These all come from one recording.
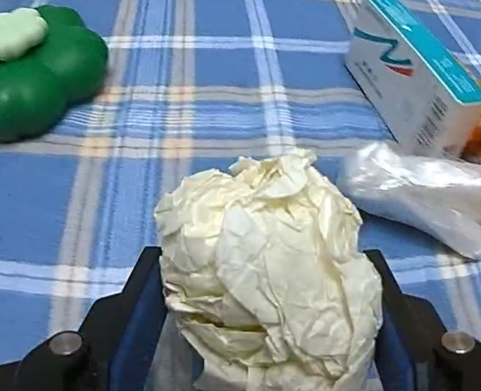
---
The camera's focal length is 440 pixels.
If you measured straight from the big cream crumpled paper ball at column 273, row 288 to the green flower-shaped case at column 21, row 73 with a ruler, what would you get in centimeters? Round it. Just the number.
17
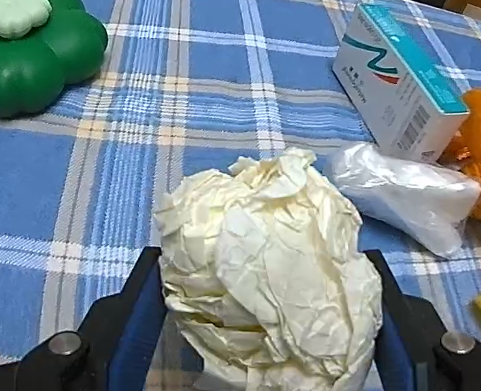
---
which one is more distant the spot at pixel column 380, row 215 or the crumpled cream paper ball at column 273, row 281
spot at pixel column 380, row 215
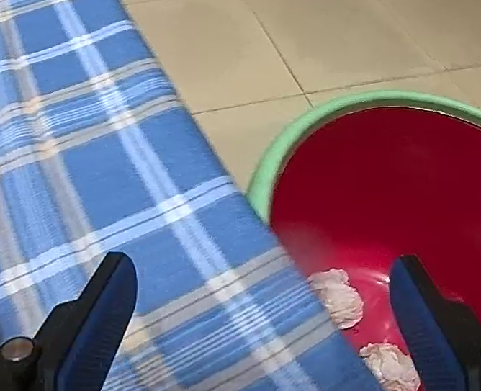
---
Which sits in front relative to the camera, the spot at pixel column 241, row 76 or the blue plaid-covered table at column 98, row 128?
blue plaid-covered table at column 98, row 128
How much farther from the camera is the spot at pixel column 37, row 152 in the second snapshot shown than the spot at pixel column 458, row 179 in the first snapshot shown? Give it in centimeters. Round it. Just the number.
3
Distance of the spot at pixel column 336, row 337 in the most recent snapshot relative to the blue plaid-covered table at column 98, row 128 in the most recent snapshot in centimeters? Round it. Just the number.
17
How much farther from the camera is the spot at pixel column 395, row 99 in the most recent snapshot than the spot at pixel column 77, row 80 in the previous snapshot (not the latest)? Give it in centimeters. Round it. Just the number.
11
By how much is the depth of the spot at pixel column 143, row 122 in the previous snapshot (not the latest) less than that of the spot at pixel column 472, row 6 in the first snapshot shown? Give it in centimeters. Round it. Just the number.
11
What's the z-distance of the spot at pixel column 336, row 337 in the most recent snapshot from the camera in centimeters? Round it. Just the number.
19
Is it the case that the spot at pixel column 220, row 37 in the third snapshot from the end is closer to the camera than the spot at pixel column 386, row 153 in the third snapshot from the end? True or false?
false
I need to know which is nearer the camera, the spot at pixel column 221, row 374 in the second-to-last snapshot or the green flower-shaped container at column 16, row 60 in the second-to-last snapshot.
spot at pixel column 221, row 374 in the second-to-last snapshot
